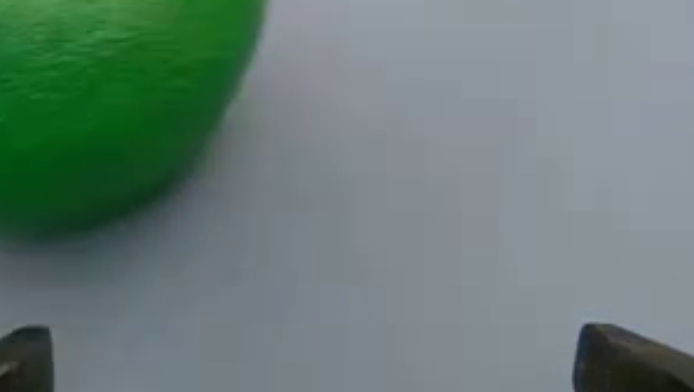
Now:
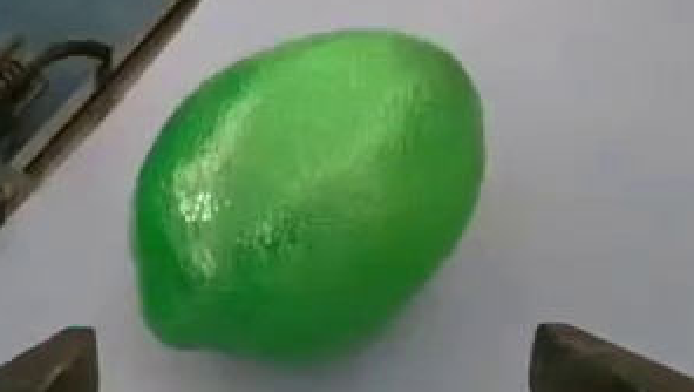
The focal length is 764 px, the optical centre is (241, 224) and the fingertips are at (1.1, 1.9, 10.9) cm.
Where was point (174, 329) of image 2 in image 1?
out of view
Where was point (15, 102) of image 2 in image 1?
out of view
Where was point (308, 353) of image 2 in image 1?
[50, 218]
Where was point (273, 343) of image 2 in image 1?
[2, 203]
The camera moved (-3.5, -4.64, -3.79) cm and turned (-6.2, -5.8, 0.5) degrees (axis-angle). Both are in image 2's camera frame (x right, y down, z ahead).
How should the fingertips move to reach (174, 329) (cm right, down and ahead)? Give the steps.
Match in image 1: out of view, so can't triangulate
Depth ≈ 15.6 cm
Right of the camera = (x - centre x) · depth / focal length = (174 - 241) · 15.6 / 764 = -1.4 cm
Down from the camera = (y - centre y) · depth / focal length = (329 - 224) · 15.6 / 764 = 2.1 cm
From the fingertips = (right, down, depth) - fingertips = (-1.4, 2.1, 15.6) - (1.1, 1.9, 10.9) = (-2.5, 0.2, 4.7) cm
Between the fingers? no
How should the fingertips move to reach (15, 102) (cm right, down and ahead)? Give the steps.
Match in image 1: out of view, so can't triangulate
Depth ≈ 21.3 cm
Right of the camera = (x - centre x) · depth / focal length = (15 - 241) · 21.3 / 764 = -6.3 cm
Down from the camera = (y - centre y) · depth / focal length = (102 - 224) · 21.3 / 764 = -3.4 cm
From the fingertips = (right, down, depth) - fingertips = (-6.3, -3.4, 21.3) - (1.1, 1.9, 10.9) = (-7.4, -5.3, 10.4) cm
Between the fingers? no
